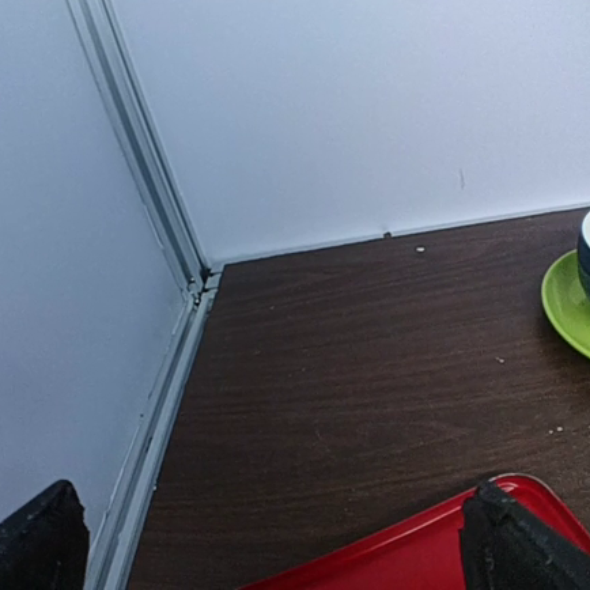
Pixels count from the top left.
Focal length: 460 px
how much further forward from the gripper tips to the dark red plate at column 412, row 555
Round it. 6 centimetres
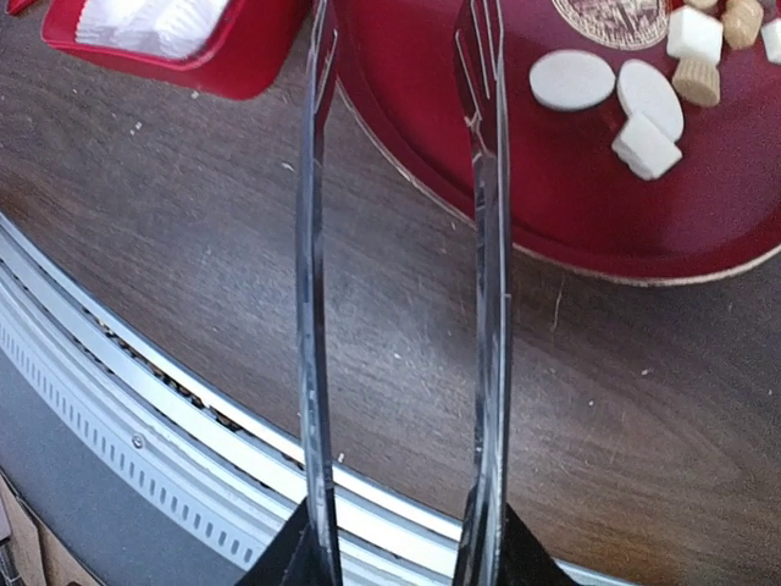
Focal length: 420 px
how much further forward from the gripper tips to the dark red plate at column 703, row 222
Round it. 10 centimetres
